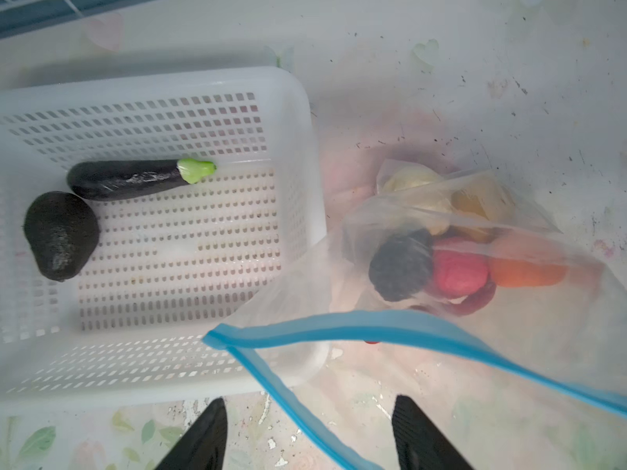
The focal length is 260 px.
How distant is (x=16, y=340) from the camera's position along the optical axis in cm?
27.3

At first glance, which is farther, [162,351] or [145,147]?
[145,147]

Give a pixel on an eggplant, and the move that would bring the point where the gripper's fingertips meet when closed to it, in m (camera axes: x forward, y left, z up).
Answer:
(126,179), offset (0.209, 0.209, 0.116)

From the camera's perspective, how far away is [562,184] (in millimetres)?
350

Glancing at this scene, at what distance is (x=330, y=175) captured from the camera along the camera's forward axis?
13.59 inches

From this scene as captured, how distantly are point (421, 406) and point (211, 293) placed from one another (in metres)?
0.293

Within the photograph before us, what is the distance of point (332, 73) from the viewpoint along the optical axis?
1.177ft

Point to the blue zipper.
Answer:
[350,321]

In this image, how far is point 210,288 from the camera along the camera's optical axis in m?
0.326

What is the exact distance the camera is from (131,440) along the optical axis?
303 millimetres

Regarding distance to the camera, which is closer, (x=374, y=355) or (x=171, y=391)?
(x=171, y=391)

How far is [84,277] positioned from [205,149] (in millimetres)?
214

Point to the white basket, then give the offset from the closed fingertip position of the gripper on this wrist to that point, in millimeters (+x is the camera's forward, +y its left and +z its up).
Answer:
(301, 122), offset (151, 9, 150)

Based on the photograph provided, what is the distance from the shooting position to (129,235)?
329mm

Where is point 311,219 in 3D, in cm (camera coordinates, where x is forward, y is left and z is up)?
(23.1, 0.2, 1.1)

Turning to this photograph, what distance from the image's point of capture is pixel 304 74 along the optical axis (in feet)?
1.173

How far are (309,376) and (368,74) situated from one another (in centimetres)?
34.6

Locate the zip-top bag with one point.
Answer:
(546, 325)

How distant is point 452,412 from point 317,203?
299mm

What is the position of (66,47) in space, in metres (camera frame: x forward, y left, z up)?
(0.355, 0.320, 0.226)

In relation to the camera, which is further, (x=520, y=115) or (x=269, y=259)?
(x=520, y=115)
